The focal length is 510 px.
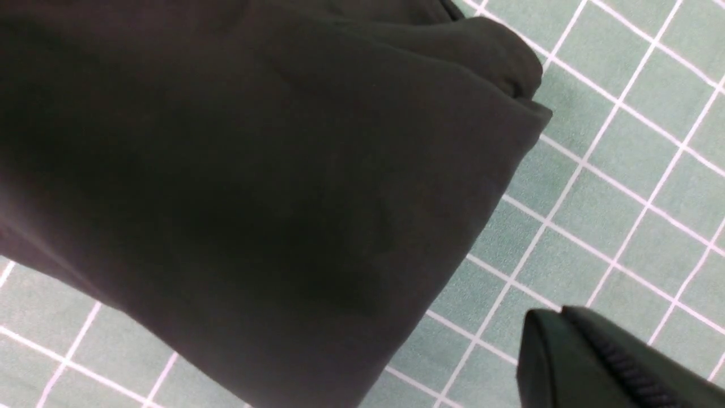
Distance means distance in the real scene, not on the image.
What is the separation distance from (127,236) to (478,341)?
0.19 meters

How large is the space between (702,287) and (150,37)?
13.02 inches

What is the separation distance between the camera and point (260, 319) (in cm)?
25.0

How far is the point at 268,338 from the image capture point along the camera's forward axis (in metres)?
0.25

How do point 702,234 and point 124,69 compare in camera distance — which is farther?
point 702,234

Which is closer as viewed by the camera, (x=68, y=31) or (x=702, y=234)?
(x=68, y=31)

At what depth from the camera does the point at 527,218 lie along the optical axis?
0.29 metres

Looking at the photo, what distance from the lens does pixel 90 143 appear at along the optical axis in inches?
9.17

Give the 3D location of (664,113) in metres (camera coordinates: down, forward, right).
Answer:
(-0.056, 0.291, 0.164)

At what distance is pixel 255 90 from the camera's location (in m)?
0.24

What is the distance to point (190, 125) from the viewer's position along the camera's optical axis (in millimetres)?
240

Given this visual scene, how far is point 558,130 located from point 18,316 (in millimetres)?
300

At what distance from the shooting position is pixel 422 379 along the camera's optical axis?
0.29m

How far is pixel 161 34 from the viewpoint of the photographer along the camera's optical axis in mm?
238

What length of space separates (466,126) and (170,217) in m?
0.15

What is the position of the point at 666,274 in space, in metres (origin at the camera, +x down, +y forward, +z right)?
(0.036, 0.304, 0.173)

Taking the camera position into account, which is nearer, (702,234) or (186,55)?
(186,55)

